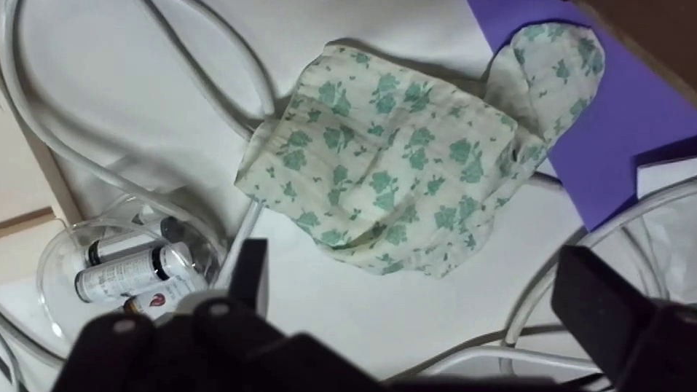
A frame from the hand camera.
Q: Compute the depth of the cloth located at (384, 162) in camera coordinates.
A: approx. 33.9 centimeters
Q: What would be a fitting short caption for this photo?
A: Crumpled floral fabric among cables
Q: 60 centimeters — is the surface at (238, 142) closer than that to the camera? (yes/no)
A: yes
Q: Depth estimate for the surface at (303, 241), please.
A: approx. 41.2 centimeters
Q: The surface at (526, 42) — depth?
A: approx. 34.8 centimeters
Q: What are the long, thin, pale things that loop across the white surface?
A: They look like cables or cords.
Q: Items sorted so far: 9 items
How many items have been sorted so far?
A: 9 items
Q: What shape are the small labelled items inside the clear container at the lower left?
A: Cylindrical
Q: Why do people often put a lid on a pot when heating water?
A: A lid keeps heat in, so the water boils sooner.
